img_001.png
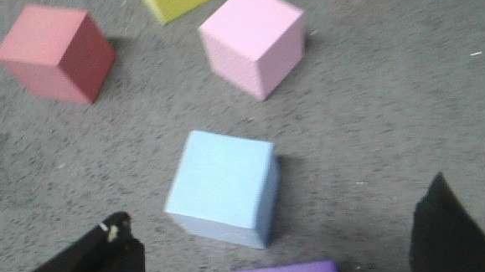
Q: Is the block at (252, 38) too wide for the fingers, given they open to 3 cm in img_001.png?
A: yes
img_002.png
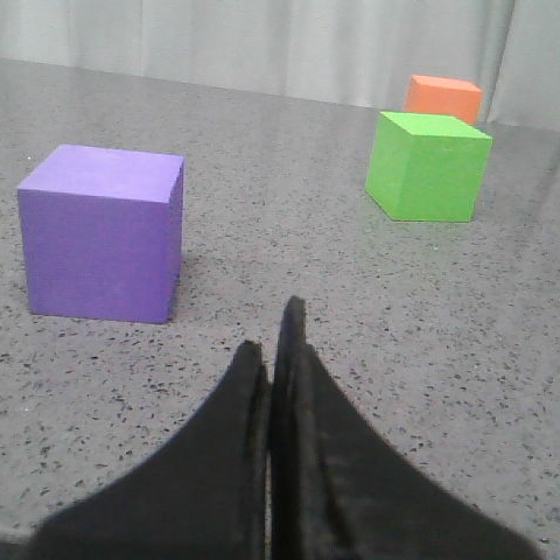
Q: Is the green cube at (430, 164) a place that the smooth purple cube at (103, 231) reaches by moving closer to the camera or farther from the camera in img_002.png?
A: farther
